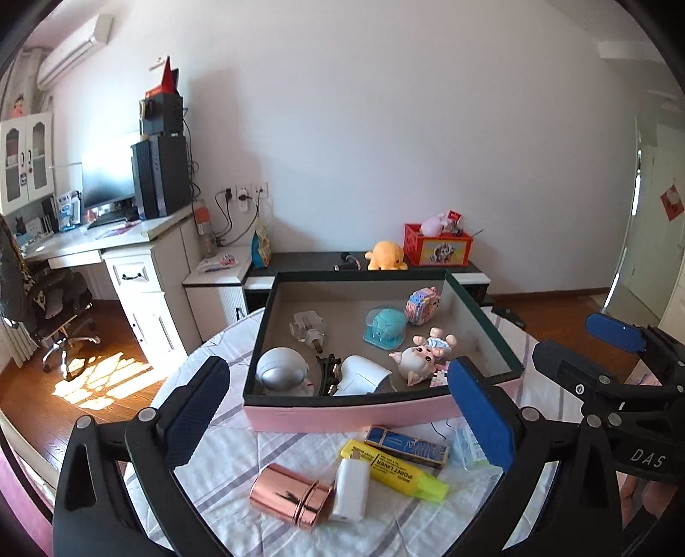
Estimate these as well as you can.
(1) Which of these is closer to the viewer: the striped cloth @ (240, 433) or the yellow highlighter @ (396, 469)?
Solution: The yellow highlighter.
(2) Which of these is closer to the viewer: the rose-gold case @ (291, 495) or the blue bar @ (407, 446)?
Solution: The rose-gold case.
(3) Which of these is closer to the viewer: the pink box @ (343, 414) or the teal dome @ (385, 328)?
Solution: The pink box.
(4) Which of these is closer to the viewer: the white charger @ (351, 489) or the silver astronaut @ (281, 373)?
Solution: The white charger.
(5) Which of these is closer to the viewer: the point at (519, 146) or the point at (383, 443)?
Solution: The point at (383, 443).
(6) What distance is the point at (332, 162) from the camera at?
Solution: 123.5 centimeters.
